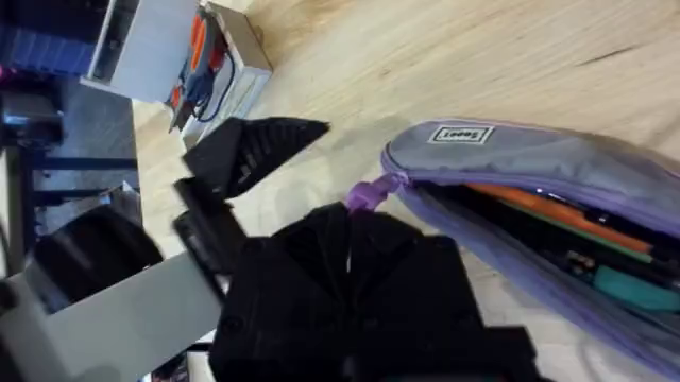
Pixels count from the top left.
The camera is 0.293 m above the table.
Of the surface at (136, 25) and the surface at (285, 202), the surface at (136, 25) is higher.
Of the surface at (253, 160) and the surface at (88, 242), the surface at (253, 160) is lower.
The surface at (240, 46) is 0.033 m above the table.
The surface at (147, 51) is 0.094 m above the table.
